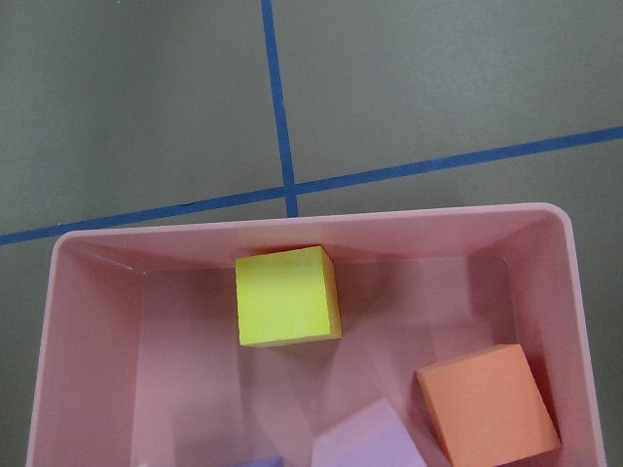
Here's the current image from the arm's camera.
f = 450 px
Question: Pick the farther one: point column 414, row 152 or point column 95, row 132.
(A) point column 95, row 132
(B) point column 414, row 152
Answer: A

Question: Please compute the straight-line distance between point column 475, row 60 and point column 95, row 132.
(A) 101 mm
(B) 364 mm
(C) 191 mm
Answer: B

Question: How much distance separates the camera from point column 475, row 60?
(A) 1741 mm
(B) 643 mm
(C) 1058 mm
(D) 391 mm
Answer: D

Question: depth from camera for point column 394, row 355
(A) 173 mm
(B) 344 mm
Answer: B

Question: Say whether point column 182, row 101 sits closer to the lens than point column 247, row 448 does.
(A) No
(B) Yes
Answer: A

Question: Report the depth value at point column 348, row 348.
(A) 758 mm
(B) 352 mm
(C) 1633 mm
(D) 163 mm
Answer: B

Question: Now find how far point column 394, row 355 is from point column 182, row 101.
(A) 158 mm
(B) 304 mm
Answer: B

